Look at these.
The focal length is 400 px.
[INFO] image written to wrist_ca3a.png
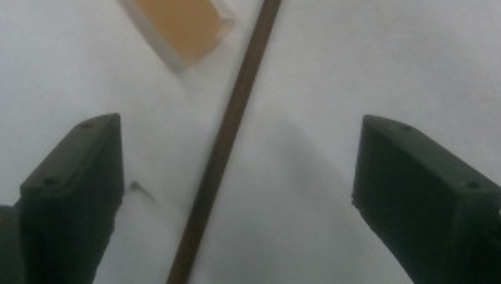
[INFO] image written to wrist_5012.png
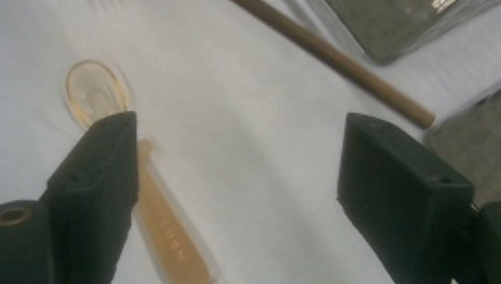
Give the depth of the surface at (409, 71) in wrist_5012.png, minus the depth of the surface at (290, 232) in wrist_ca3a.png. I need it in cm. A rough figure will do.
13cm
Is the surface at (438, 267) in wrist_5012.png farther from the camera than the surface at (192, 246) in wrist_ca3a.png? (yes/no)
no
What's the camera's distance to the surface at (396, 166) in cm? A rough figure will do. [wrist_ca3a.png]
9cm
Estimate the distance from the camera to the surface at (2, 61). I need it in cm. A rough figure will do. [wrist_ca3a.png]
12cm
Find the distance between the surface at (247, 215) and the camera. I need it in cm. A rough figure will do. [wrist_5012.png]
21cm
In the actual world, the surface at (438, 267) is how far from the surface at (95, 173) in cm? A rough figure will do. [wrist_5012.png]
7cm
